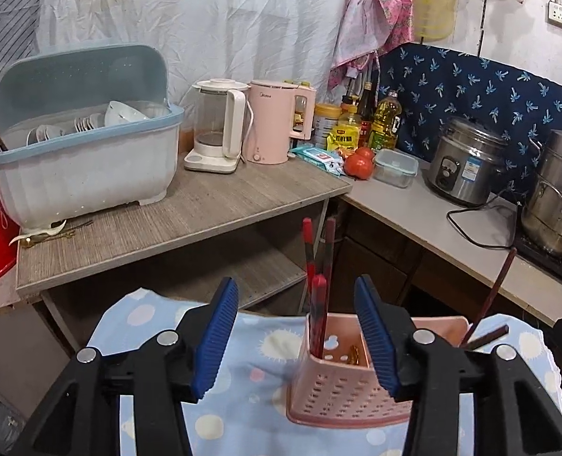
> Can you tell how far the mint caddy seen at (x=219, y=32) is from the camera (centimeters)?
not in this picture
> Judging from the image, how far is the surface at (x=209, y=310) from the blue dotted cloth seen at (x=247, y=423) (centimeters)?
28.1
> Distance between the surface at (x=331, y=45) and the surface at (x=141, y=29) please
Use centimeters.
72.9
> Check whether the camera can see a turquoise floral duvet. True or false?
false
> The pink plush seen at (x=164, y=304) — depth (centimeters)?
no pink plush in view
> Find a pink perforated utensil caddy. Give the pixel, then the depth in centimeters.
(x=344, y=390), 24.6 cm
